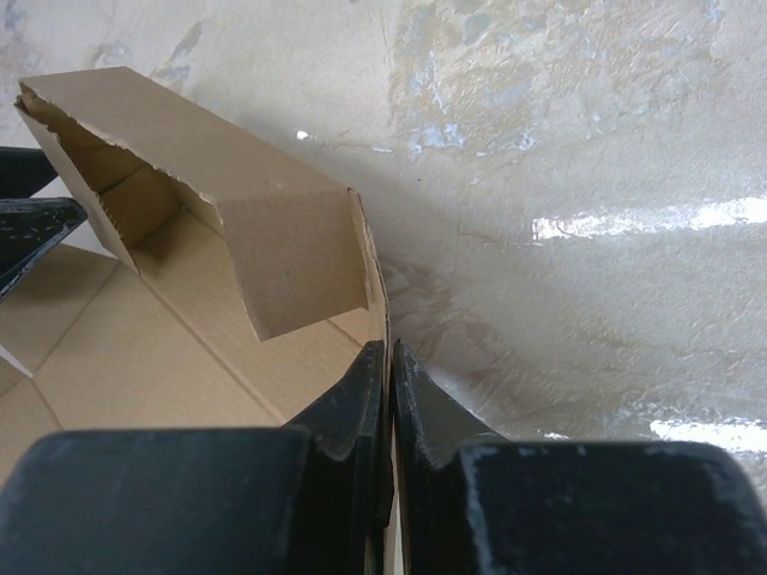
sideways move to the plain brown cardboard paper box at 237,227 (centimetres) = 4.9 left
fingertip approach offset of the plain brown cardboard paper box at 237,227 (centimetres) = 3.2
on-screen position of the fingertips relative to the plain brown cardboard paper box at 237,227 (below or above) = below
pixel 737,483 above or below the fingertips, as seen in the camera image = below
